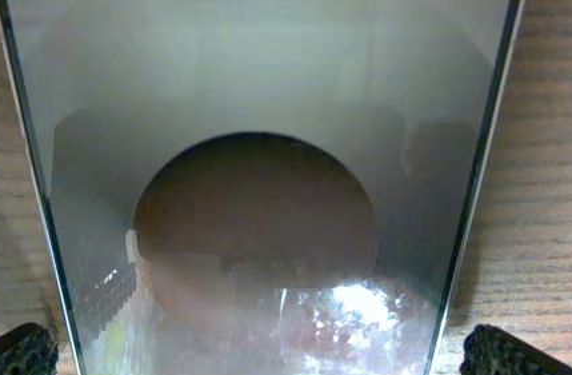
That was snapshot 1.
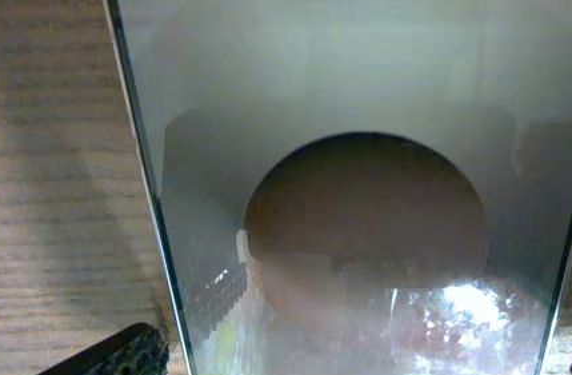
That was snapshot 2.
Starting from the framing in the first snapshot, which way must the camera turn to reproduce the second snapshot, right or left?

left

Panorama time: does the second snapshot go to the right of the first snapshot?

no

